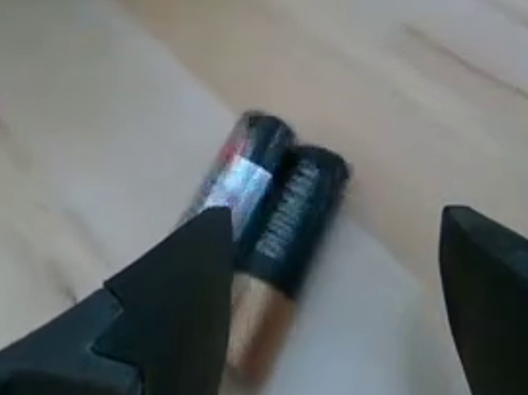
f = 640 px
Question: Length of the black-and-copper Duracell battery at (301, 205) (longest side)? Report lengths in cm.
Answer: 4.8

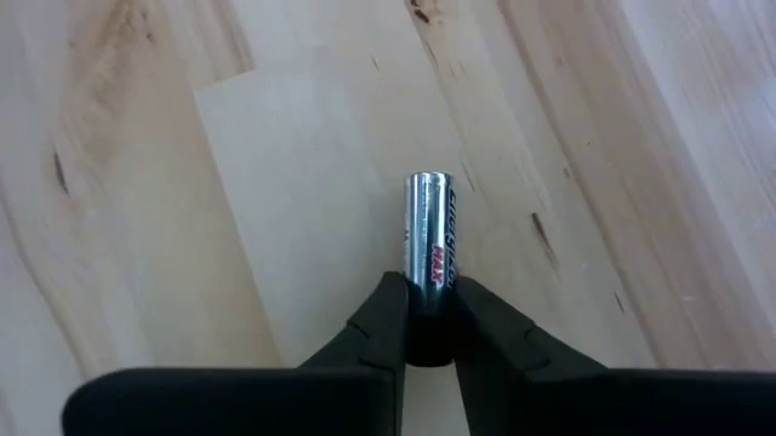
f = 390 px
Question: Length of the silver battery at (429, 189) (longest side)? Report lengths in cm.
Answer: 3.3

